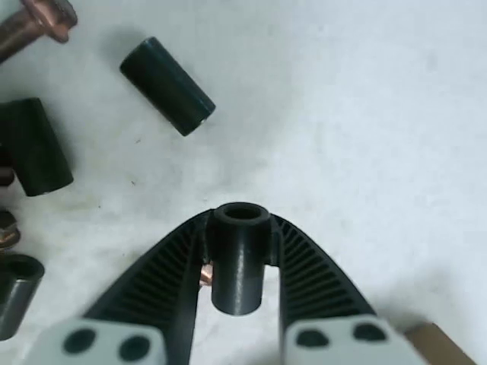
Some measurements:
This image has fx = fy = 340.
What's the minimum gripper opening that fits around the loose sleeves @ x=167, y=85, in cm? About 1.8 centimetres
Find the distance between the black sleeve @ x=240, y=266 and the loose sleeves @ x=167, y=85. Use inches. About 2.9 inches
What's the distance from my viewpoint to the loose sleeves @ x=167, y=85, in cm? About 13.4 centimetres
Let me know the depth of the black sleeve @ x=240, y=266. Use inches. About 4.7 inches
